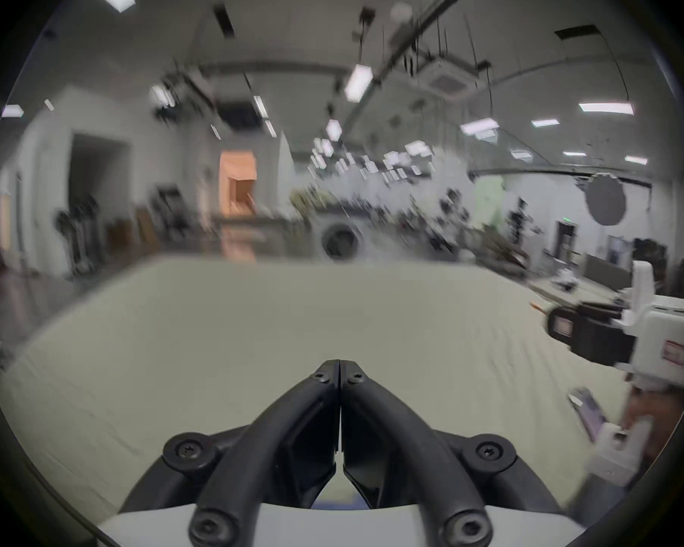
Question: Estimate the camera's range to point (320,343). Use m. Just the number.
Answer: 0.46

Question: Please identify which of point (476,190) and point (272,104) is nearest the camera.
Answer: point (476,190)

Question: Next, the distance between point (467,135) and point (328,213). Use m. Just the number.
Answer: 7.42

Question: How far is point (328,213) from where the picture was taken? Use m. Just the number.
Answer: 2.06

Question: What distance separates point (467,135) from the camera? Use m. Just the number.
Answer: 5.87

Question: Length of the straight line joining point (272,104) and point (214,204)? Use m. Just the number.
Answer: 4.59

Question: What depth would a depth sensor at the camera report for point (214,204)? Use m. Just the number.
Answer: 5.96

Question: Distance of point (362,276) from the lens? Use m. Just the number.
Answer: 0.93

